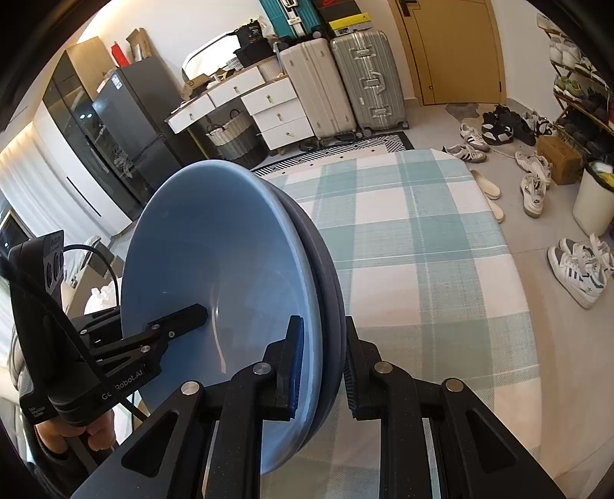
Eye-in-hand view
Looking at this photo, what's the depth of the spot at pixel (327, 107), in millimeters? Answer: 1377 millimeters
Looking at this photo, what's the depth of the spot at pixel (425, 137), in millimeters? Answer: 1308 millimeters
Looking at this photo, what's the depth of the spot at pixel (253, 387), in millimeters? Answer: 66 millimeters
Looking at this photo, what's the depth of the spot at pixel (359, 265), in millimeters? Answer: 311 millimeters
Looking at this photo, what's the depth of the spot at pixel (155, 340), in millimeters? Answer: 131 millimeters
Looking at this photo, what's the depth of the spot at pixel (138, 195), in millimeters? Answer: 2121 millimeters
